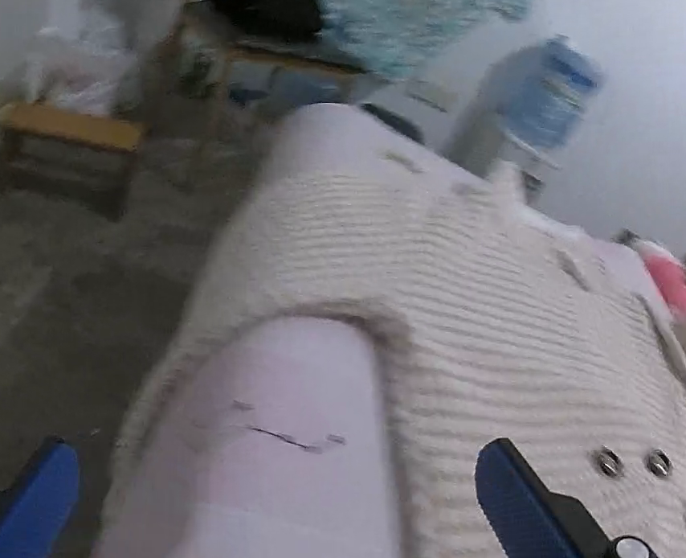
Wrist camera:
1. Point to the low wooden stool.
column 68, row 139
2. What's the distance from my viewpoint to pixel column 585, row 131? A rough figure will do.
Around 168 cm
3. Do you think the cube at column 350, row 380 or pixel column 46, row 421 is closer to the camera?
This photo doesn't show any cube.
4. Measured from the camera, is pixel column 90, row 385 farther than the jacket at column 511, row 315? Yes or no?
Yes
